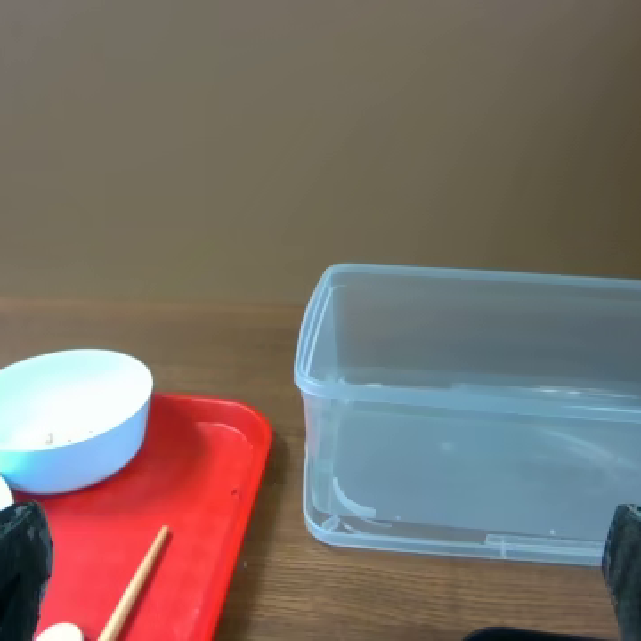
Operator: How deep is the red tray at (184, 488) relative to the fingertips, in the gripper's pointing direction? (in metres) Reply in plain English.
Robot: The forward offset of the red tray from the gripper's fingertips along the approach axis is 0.217 m.
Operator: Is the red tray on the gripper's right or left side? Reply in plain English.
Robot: Relative to the end effector, the red tray falls on the left.
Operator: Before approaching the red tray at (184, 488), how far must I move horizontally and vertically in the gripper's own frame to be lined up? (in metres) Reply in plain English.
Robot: The alignment correction needed for the red tray at (184, 488) in the end effector's frame is 0.093 m left and 0.179 m down.
